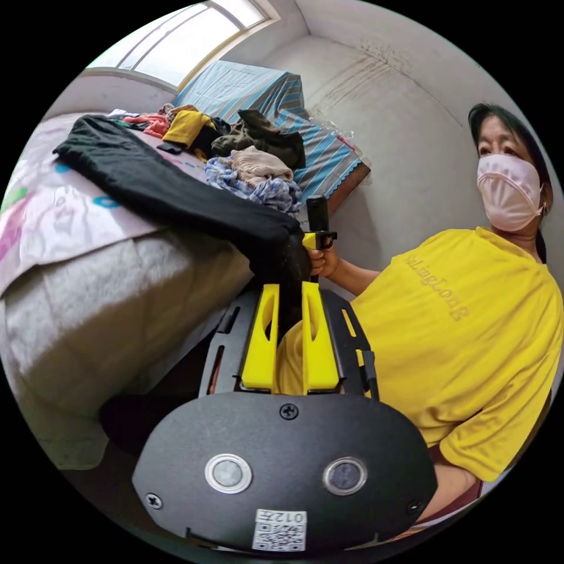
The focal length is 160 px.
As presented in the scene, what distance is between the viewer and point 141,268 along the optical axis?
112 millimetres

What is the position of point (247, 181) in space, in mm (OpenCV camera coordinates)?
(-121, -334, 450)

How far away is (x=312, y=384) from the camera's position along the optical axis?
6.2cm

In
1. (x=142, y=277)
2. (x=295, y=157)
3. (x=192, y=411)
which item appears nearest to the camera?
(x=192, y=411)

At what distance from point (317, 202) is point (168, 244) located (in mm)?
297

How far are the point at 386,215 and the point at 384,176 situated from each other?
0.38 m

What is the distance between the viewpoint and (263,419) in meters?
0.04

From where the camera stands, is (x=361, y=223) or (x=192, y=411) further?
(x=361, y=223)

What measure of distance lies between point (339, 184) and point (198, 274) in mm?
1055

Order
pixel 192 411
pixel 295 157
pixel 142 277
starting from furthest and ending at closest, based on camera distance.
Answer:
pixel 295 157 > pixel 142 277 > pixel 192 411

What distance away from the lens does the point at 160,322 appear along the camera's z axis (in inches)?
6.12

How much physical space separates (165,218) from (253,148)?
2.274ft

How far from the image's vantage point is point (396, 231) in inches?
52.06

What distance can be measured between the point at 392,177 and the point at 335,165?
0.76 m

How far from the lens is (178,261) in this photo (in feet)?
0.49

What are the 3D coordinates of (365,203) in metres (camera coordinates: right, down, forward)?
(0.731, -0.774, 1.313)

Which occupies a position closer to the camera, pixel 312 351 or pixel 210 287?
pixel 312 351

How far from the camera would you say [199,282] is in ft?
0.65

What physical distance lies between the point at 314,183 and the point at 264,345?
44.41 inches

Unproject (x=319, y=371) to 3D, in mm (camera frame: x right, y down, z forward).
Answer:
(15, 37, 67)

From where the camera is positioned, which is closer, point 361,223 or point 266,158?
point 266,158

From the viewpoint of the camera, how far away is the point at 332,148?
813 mm

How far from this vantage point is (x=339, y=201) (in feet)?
3.08
